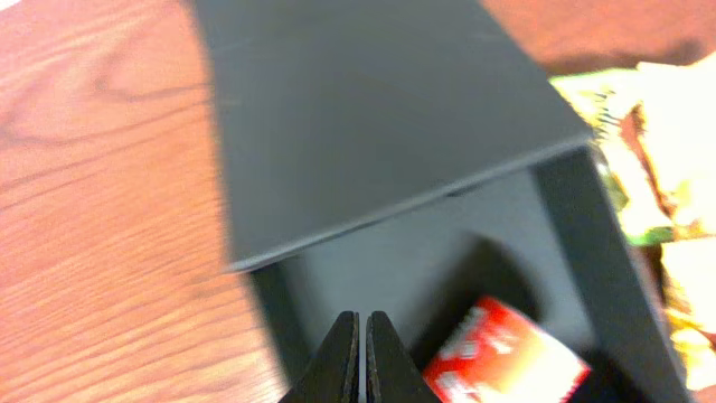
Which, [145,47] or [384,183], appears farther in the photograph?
[145,47]

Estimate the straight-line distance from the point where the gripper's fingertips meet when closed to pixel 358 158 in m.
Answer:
0.122

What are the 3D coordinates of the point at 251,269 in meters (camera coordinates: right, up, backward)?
(-0.058, -0.035, -0.191)

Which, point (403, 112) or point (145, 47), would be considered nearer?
point (403, 112)

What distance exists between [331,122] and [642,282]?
0.620 ft

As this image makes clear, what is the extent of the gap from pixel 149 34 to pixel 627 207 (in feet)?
1.218

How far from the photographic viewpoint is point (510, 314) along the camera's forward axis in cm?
20.2

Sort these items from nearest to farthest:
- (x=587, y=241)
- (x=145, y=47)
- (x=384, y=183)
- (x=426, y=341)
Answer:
(x=384, y=183)
(x=587, y=241)
(x=426, y=341)
(x=145, y=47)

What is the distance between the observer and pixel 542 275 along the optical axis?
0.259 metres

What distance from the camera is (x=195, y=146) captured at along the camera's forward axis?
10.97 inches

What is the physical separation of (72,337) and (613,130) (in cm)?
41.3

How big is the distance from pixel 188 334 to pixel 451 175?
226 mm

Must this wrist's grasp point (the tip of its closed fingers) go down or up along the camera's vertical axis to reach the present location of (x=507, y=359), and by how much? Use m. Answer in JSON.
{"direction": "down", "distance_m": 0.051}

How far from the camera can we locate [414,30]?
23.8 centimetres

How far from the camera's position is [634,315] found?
204mm

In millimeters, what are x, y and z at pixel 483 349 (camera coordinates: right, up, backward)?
(69, -82, -202)

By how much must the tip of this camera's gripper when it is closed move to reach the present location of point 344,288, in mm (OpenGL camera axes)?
(-11, -29, -170)

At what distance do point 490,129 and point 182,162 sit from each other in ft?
0.733

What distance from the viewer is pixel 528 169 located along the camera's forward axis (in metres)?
0.261

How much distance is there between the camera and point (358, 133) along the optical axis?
210 mm

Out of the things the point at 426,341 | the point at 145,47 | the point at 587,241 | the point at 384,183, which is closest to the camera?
the point at 384,183

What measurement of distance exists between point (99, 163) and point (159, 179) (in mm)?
51

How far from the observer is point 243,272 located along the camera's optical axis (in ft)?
0.635

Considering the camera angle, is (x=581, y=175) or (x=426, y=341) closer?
(x=581, y=175)

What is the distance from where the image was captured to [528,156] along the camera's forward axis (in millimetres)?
179

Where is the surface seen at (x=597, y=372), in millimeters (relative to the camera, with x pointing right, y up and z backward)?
(167, -120, -254)

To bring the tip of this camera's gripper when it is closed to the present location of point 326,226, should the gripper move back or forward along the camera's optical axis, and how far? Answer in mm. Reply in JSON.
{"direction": "forward", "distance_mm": 93}
